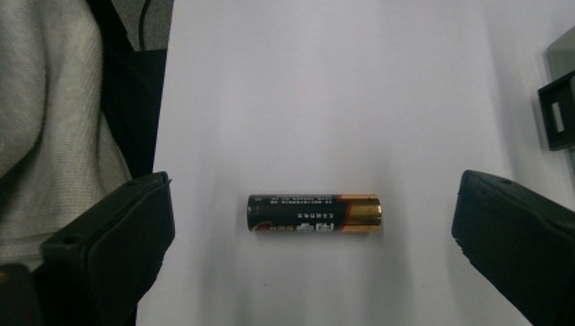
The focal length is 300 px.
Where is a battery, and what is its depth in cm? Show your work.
Pixel: (312, 212)
Endpoints: (247, 213), (381, 213)
Apparent size = 381 - 247 = 134 px
True size ≈ 4.9 cm
Distance from the camera = focal length * true size / apparent size = 300 * 4.9 / 134 = 11.0 cm
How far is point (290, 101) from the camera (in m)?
0.13
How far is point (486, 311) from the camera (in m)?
0.11
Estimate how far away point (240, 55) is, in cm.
14.1
